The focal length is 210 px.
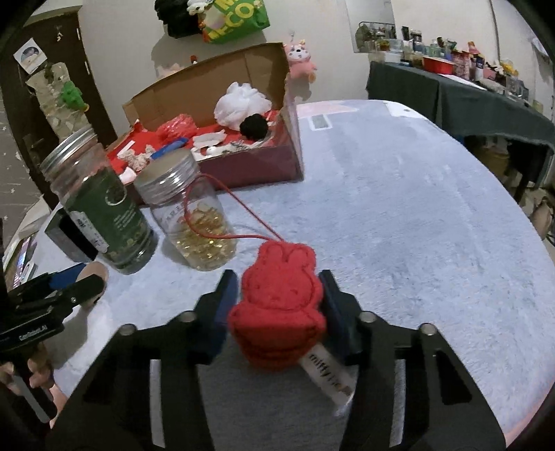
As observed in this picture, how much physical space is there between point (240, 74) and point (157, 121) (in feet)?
0.723

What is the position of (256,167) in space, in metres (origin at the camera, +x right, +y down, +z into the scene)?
(-0.017, -0.048, 0.184)

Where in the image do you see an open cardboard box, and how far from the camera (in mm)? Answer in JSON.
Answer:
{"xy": [264, 167], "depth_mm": 184}

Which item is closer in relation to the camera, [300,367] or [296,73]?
[300,367]

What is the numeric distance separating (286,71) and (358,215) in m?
0.320

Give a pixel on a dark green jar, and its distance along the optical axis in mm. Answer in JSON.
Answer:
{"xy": [104, 208], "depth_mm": 123}

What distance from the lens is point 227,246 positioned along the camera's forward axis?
14.5 centimetres

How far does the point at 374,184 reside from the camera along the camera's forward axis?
174 mm

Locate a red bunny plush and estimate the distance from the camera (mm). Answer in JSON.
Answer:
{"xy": [278, 298], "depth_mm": 90}

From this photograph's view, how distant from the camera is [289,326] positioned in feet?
0.265

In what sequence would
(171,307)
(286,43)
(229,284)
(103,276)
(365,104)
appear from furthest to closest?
(286,43), (365,104), (103,276), (171,307), (229,284)

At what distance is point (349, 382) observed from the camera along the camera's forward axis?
0.235ft

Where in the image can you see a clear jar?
(194,215)

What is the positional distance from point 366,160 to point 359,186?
0.048 meters

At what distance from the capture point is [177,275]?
5.77 inches

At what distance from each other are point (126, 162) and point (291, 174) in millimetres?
312

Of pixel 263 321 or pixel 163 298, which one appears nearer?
pixel 263 321

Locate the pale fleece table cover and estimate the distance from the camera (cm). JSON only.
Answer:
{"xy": [416, 208], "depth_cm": 14.3}

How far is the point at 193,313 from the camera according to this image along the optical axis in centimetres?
7.6

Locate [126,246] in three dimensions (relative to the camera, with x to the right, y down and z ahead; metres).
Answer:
(-0.123, 0.020, 0.145)

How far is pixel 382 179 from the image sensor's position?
0.176 metres

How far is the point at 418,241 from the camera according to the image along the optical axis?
123 millimetres
